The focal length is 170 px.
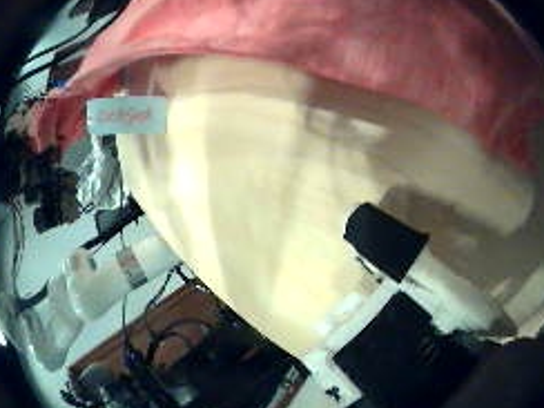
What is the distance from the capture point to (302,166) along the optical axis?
8.0cm

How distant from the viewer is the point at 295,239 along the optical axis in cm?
9.9

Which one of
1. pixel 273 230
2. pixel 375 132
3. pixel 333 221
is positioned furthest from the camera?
pixel 273 230

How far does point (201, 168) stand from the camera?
13.7 centimetres

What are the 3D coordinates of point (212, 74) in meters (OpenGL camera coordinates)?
(-0.041, 0.089, -0.096)

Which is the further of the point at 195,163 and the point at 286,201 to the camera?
the point at 195,163

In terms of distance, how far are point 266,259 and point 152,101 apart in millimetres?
207

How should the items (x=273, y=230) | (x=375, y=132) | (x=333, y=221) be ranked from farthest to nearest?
(x=273, y=230), (x=333, y=221), (x=375, y=132)

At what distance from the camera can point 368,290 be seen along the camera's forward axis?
0.08 metres

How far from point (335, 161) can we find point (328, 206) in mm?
22

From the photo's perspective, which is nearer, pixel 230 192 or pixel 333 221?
pixel 333 221

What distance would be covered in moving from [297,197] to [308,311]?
0.306ft

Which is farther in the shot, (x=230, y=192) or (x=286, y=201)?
(x=230, y=192)

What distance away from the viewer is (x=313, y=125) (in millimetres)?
70

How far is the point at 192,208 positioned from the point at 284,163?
0.13 metres

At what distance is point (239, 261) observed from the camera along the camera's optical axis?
5.91 inches

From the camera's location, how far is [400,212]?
0.191 ft

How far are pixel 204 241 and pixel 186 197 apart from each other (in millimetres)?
55

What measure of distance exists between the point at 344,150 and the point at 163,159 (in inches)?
8.12

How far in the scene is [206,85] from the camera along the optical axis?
0.10m

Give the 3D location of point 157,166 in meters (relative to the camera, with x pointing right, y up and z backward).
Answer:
(-0.162, 0.056, -0.210)

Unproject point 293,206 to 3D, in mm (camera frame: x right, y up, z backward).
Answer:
(12, -1, -92)

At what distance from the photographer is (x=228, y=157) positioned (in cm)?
11.1
